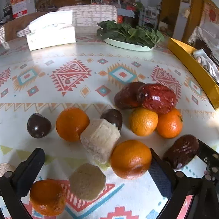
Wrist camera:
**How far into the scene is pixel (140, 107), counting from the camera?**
11.3 centimeters or so.

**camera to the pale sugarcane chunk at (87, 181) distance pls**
Approximately 6.7 centimeters.

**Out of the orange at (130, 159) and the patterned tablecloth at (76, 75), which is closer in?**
The orange sits closer.

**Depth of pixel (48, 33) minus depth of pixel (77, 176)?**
That's about 15.8 centimeters.

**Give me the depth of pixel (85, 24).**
61.6 centimeters.

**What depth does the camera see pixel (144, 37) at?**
The depth is 24.7 centimeters.

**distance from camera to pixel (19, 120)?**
Pixel (19, 120) sits about 11.9 centimeters away.

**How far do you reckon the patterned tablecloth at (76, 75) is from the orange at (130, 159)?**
It's about 15.6 centimeters.

